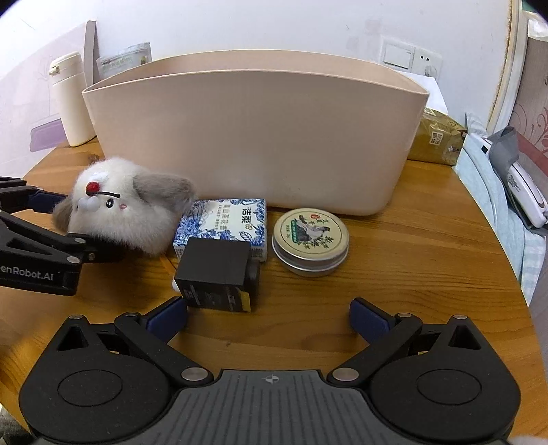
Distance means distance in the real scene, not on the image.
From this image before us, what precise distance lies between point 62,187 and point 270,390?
0.363 metres

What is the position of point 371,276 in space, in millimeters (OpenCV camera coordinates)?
(71, 26, 173)

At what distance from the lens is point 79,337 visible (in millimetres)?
68

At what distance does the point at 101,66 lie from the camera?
323 millimetres

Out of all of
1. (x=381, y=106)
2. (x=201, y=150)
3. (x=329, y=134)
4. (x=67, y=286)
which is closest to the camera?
(x=67, y=286)

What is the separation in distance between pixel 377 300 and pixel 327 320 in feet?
0.129

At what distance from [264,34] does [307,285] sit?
0.604 m

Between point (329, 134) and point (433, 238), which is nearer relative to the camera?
point (329, 134)

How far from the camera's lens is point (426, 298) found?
0.159 m

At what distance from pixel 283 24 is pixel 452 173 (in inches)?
19.60

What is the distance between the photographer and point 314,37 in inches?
18.05

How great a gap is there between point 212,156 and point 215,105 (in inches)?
1.59

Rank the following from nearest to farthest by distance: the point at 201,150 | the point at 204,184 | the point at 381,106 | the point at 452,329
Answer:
the point at 452,329 < the point at 381,106 < the point at 201,150 < the point at 204,184

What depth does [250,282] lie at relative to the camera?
0.455ft

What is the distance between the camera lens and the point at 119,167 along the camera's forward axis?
0.148 m

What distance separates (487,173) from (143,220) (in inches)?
18.93

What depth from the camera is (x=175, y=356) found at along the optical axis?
0.064 m

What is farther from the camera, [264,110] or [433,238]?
[433,238]

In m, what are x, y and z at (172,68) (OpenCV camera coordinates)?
(-0.138, -0.238, 0.276)

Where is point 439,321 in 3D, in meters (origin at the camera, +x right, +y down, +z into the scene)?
(0.117, 0.057, 0.145)

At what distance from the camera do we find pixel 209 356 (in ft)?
0.434

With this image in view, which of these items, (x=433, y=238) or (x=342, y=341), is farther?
(x=433, y=238)

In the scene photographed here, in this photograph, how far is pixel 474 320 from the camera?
0.143m
